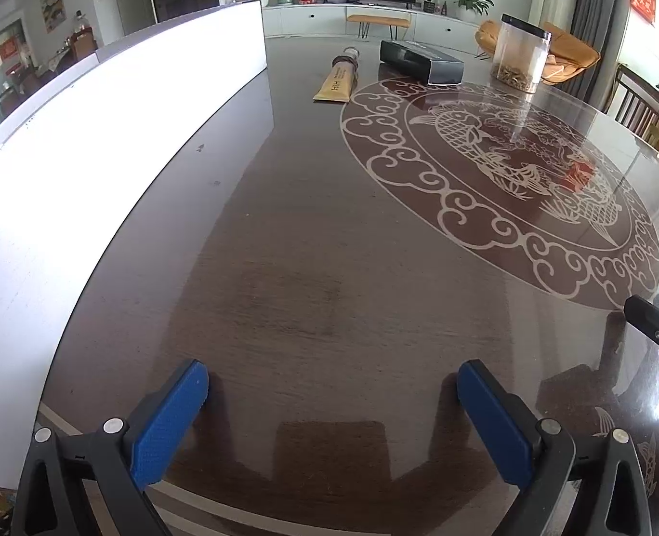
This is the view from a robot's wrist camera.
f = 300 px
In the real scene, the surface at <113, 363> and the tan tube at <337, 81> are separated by 30.4 centimetres, point to point.
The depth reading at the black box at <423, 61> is 26.9 centimetres.
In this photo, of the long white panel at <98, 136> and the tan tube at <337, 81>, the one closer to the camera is the long white panel.
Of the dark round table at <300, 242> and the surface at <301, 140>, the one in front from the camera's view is the dark round table at <300, 242>.
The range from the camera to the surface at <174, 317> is 12.8 centimetres.
